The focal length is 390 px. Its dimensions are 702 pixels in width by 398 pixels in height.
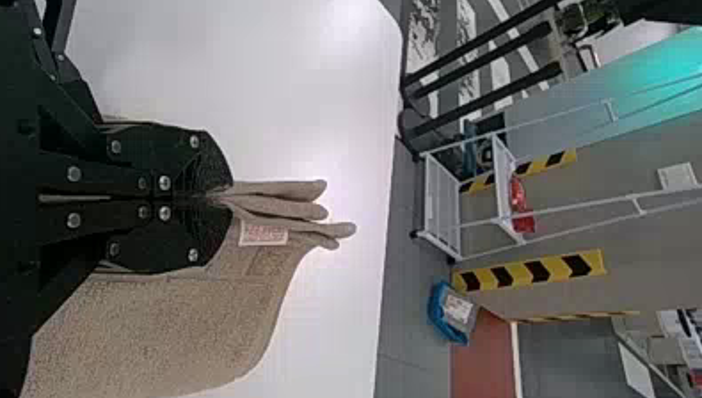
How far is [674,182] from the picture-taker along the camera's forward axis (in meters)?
1.685

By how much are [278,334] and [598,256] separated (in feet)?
6.161

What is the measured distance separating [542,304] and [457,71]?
150.5 cm

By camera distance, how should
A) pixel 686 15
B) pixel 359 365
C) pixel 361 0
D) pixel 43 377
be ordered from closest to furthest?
1. pixel 43 377
2. pixel 359 365
3. pixel 361 0
4. pixel 686 15

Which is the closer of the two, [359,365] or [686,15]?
[359,365]

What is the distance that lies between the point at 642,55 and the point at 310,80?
240.9cm

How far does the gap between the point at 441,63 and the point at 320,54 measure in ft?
5.483

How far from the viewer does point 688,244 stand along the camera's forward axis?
1557mm

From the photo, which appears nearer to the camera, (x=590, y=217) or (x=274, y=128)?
(x=274, y=128)

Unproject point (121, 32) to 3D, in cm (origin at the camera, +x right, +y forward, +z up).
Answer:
(-20.8, 35.2, 15.1)

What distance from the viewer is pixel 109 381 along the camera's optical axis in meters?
0.258

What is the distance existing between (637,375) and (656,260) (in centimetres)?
571.8

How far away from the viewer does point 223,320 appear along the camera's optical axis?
0.321 metres

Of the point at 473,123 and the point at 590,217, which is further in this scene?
the point at 473,123

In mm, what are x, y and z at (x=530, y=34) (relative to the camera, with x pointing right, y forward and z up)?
(950, 1995, 871)

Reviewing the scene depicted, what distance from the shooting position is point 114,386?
0.854 ft

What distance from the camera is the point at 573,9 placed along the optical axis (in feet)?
24.734

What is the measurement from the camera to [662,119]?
1.855 metres

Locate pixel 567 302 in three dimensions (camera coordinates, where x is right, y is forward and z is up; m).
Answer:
(1.262, 2.202, -0.605)

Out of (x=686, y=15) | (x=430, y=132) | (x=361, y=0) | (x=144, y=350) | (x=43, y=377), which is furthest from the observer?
(x=430, y=132)

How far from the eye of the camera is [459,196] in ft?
8.210

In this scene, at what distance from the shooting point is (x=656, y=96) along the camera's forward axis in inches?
76.18

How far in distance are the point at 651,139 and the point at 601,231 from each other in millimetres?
539
